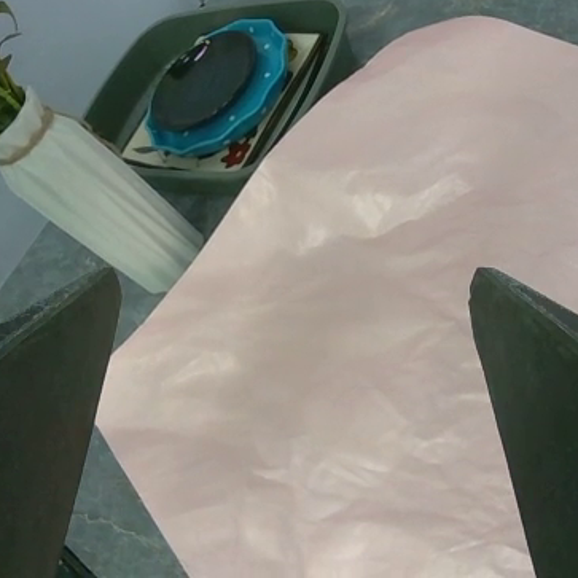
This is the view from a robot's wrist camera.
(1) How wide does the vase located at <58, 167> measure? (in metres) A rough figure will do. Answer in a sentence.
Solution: In reality, the vase located at <58, 167> is 0.08 metres wide.
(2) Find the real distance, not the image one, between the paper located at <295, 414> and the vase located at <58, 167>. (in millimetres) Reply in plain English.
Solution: Straight-line distance, the paper located at <295, 414> to the vase located at <58, 167>: 277 millimetres.
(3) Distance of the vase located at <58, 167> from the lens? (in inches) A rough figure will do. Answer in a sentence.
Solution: In camera coordinates, the vase located at <58, 167> has a depth of 20 inches.
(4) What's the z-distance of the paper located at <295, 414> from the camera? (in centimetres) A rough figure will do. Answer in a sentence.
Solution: The paper located at <295, 414> lies at roughly 49 centimetres from the camera.
